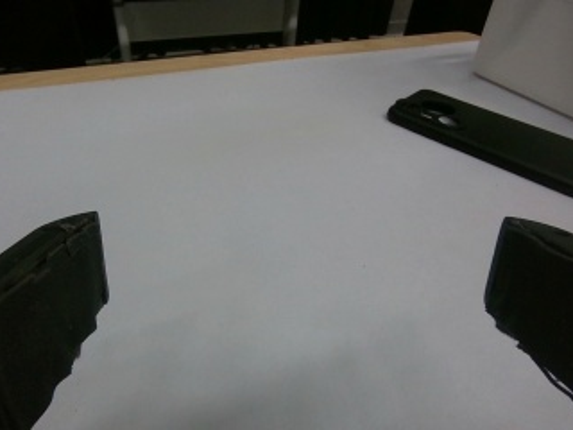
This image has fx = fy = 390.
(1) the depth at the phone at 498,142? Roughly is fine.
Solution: approximately 32 cm
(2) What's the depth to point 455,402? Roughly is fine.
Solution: approximately 16 cm
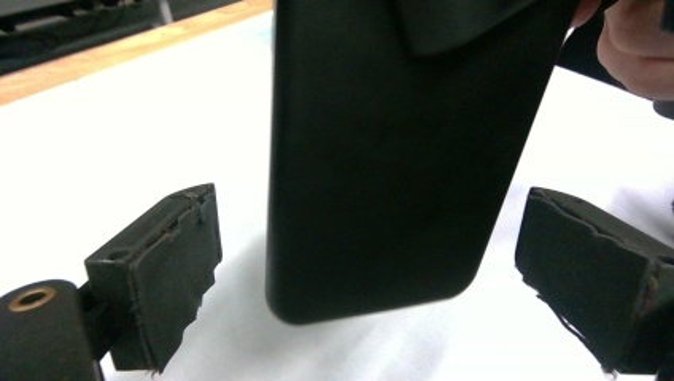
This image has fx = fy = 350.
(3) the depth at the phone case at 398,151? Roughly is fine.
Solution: approximately 9 cm
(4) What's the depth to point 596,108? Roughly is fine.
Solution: approximately 37 cm
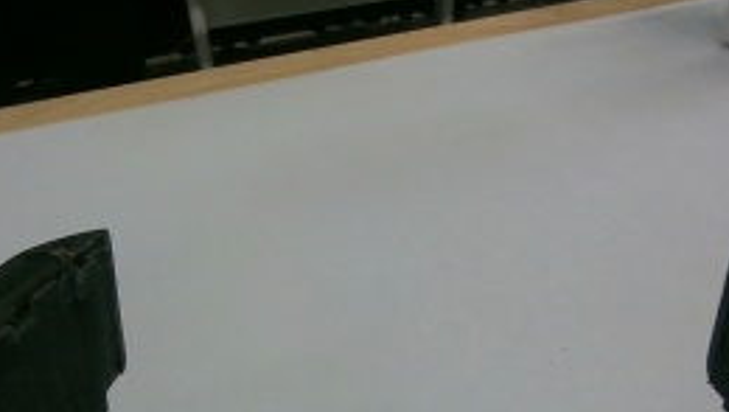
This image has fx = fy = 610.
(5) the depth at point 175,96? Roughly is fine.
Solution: approximately 47 cm
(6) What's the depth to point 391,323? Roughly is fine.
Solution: approximately 24 cm
